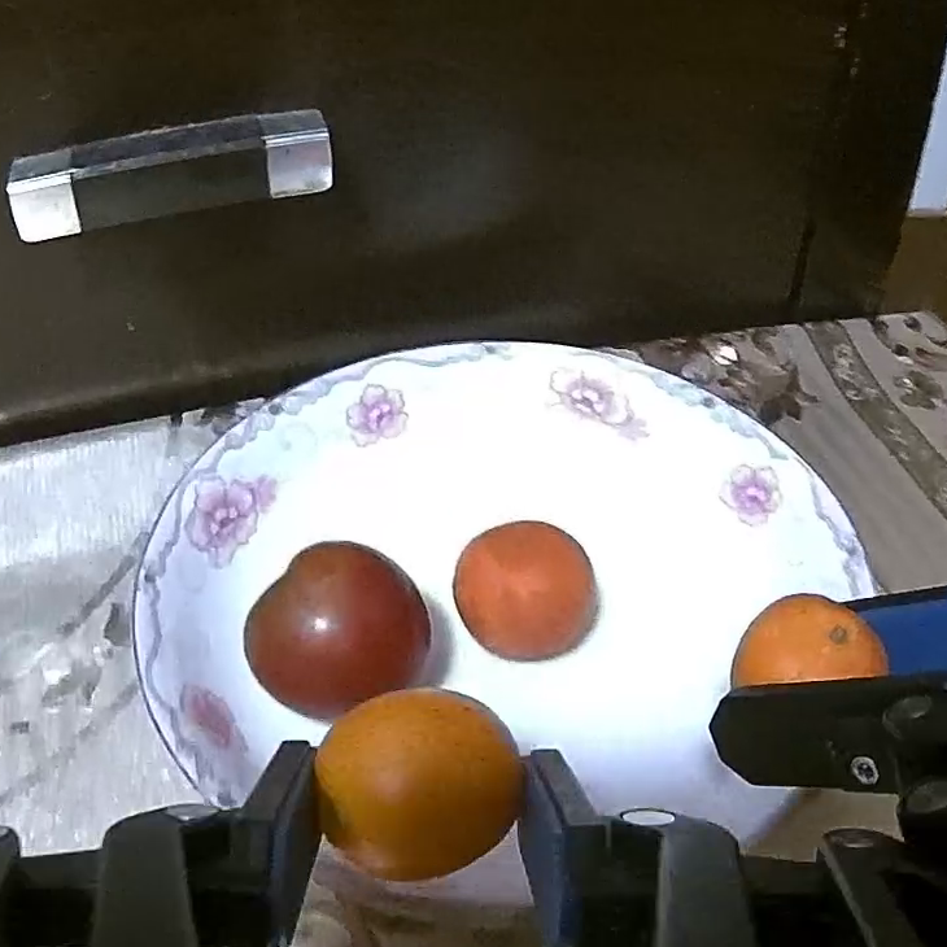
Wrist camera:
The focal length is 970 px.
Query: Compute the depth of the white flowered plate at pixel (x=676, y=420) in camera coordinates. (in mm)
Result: Somewhere near 278 mm.
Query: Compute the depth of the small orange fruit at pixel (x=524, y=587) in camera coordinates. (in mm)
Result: Somewhere near 231 mm.
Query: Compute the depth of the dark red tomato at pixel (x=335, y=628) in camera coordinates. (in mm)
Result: Somewhere near 211 mm.
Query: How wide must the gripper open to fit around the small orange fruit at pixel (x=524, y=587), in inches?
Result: It measures about 1.4 in.
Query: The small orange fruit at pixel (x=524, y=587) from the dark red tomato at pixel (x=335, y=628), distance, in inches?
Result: About 1.9 in, straight-line.
